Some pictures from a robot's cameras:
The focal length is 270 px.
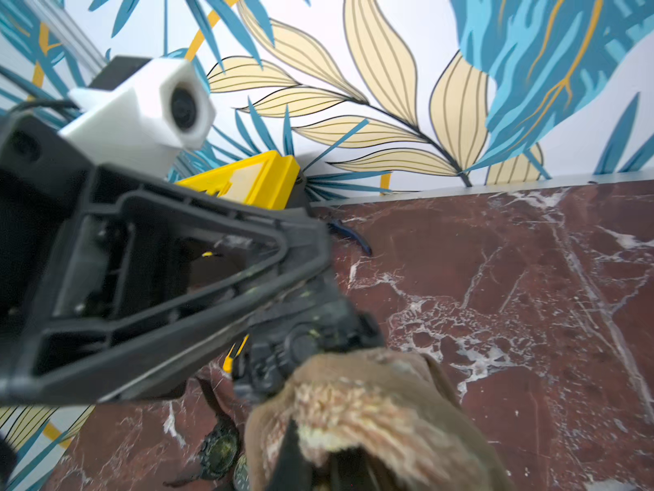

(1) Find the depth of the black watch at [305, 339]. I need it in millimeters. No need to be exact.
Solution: roughly 83 mm
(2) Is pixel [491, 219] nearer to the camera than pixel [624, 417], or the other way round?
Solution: pixel [624, 417]
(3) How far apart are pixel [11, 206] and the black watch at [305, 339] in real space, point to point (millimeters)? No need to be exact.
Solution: roughly 87 mm
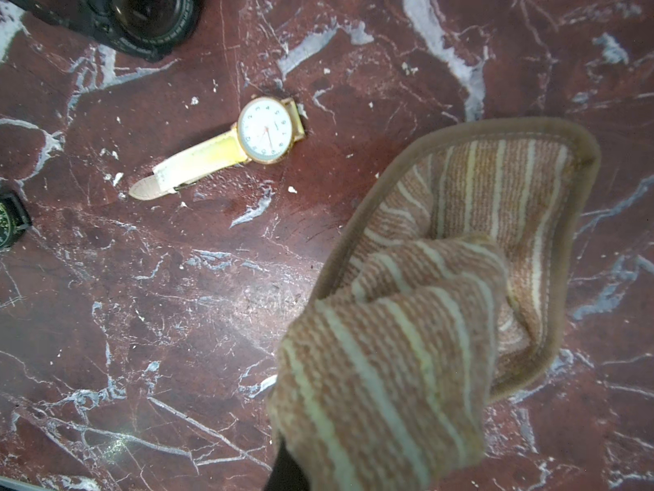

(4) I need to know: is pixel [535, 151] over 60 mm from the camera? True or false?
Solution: true
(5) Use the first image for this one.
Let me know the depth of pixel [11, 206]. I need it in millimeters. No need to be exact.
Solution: roughly 70 mm
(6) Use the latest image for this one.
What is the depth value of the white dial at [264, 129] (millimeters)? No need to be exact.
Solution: roughly 145 mm
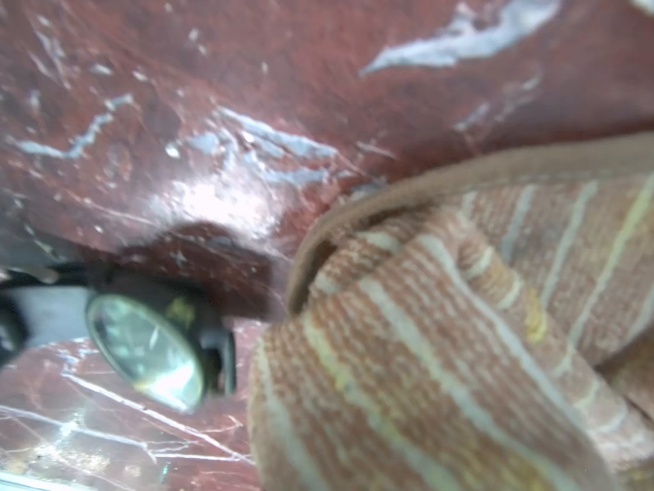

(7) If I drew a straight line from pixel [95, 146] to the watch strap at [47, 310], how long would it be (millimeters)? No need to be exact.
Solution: roughly 49 mm
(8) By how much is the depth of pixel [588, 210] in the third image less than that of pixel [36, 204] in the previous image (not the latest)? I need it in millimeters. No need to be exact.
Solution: 137 mm
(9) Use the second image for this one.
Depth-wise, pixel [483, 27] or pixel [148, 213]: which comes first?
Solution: pixel [483, 27]
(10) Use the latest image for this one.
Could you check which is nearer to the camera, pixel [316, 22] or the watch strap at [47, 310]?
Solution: pixel [316, 22]
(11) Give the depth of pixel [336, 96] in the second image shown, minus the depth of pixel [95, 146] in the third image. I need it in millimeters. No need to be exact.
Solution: 76 mm
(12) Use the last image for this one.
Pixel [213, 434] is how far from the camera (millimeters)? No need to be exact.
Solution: roughly 138 mm
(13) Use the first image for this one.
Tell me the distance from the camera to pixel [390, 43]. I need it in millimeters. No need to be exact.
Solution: roughly 390 mm
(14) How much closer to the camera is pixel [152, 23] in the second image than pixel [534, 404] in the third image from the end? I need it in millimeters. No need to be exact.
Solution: 155 mm
